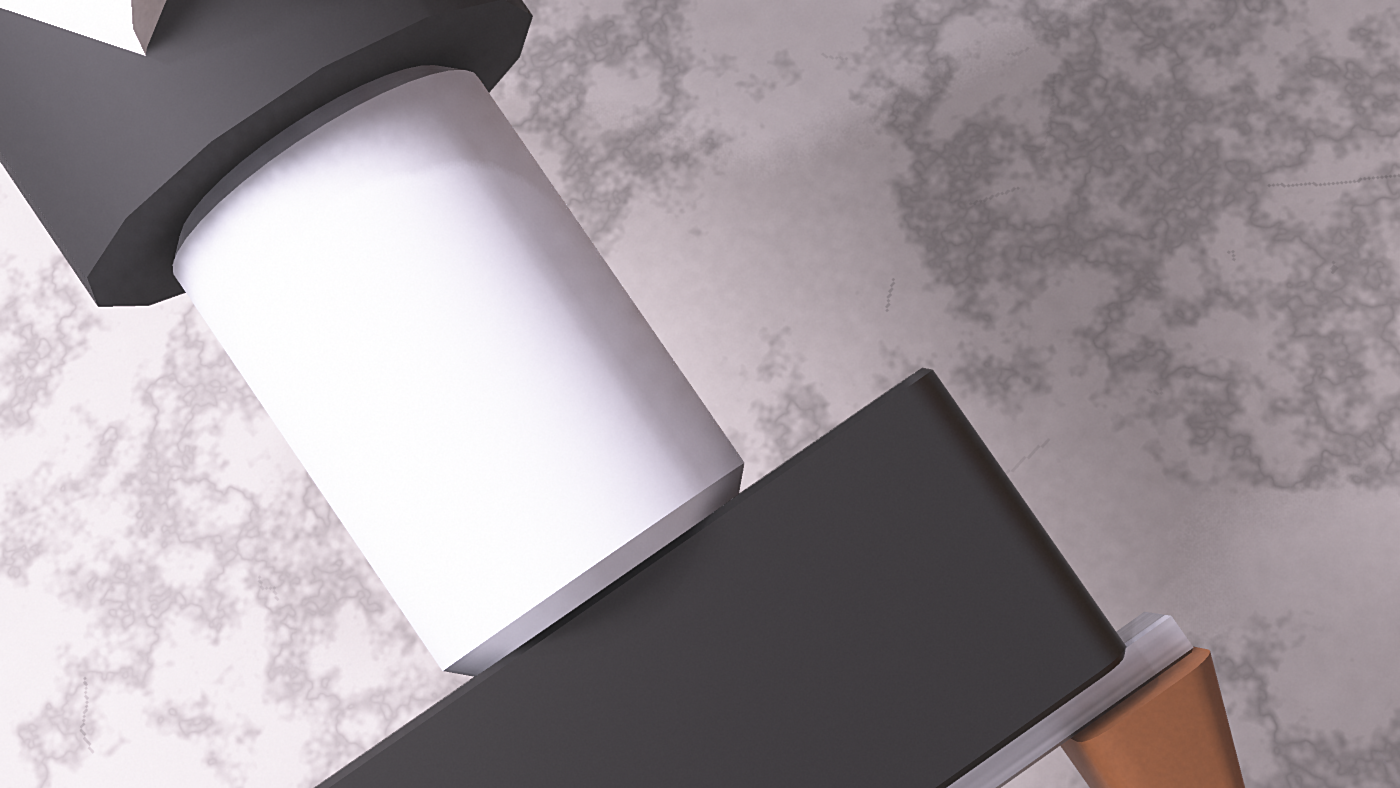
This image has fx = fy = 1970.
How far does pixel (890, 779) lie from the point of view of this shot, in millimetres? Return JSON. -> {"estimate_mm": 246}
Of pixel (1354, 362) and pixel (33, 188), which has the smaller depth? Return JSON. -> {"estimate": "pixel (33, 188)"}
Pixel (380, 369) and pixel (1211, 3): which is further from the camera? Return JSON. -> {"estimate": "pixel (1211, 3)"}
